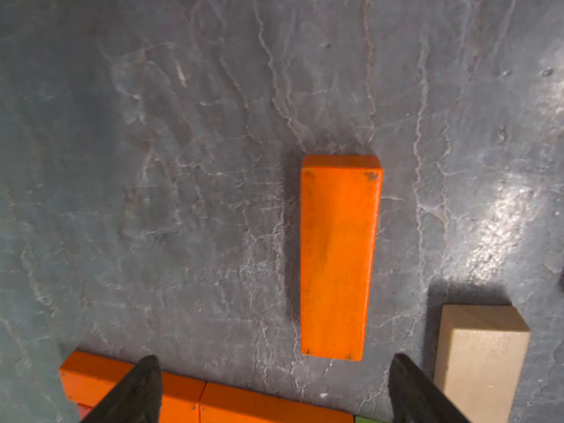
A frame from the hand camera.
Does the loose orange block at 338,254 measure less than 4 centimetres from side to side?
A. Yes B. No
A
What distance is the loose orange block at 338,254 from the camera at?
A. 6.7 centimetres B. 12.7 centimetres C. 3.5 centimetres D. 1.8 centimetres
B
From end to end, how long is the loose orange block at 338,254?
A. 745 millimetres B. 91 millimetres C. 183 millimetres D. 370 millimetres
B
